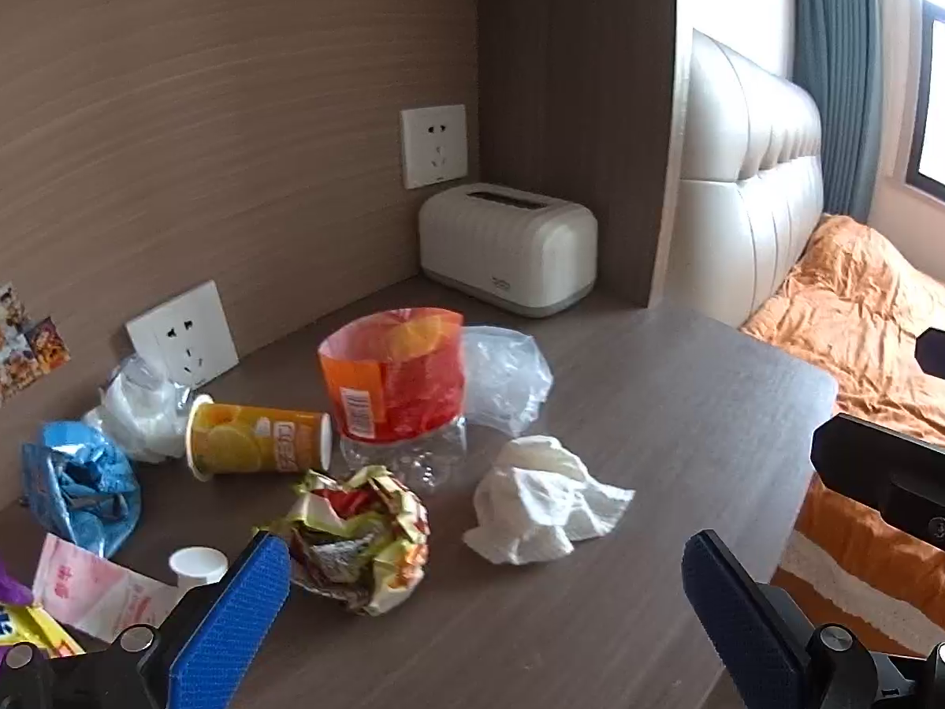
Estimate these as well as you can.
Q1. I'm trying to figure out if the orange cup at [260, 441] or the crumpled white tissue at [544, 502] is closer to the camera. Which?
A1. Pretty sure it's the crumpled white tissue.

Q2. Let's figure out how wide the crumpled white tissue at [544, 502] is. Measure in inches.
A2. The crumpled white tissue at [544, 502]: about 2.6in.

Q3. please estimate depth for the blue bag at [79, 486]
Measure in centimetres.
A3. About 21.5cm from the camera.

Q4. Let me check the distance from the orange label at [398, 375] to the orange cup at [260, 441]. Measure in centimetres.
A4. approx 10.9cm

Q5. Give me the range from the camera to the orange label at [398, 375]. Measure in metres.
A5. It's 0.233m away.

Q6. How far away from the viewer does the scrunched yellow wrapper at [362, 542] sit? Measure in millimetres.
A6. The camera is 203mm from the scrunched yellow wrapper at [362, 542].

